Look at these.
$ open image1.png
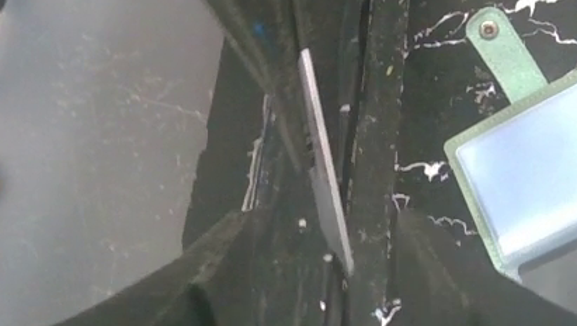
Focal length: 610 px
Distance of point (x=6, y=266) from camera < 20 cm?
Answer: no
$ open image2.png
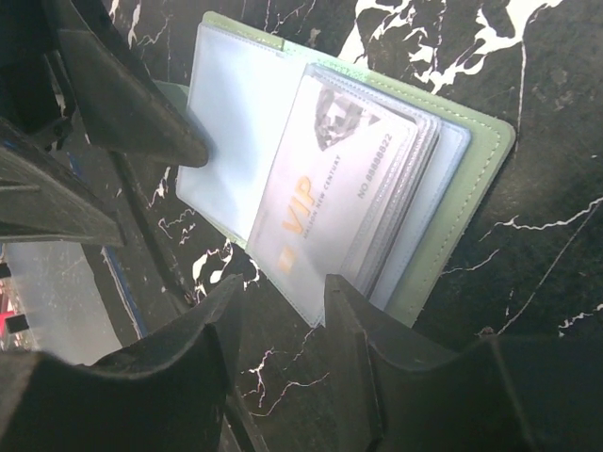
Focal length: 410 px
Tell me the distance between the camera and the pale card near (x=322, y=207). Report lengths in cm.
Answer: 16.3
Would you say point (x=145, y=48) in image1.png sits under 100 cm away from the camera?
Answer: yes
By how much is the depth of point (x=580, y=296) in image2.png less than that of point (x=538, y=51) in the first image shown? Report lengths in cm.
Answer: 19.9
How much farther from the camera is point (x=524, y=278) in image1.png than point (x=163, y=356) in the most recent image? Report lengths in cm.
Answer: 19.4
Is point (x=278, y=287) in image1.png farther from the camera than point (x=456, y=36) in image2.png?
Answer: yes
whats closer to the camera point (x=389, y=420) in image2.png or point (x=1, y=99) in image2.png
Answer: point (x=389, y=420) in image2.png
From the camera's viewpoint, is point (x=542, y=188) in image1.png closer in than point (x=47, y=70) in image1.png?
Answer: yes
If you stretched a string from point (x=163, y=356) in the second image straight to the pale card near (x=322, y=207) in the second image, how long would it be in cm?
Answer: 10.0
